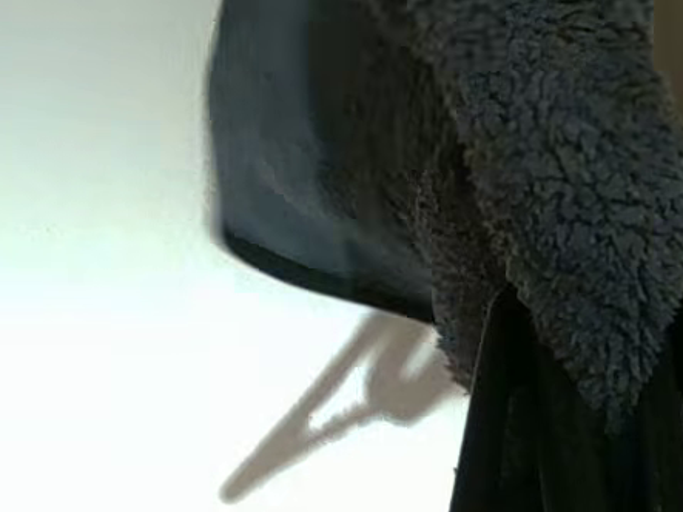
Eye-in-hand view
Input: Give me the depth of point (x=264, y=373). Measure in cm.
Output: 30.0 cm
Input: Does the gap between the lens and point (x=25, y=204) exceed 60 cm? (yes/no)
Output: No
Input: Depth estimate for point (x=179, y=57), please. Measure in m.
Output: 0.295 m
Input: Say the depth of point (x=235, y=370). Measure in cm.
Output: 30.0 cm
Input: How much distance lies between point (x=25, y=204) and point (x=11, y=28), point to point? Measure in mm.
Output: 48 mm
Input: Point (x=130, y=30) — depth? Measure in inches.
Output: 11.6 in
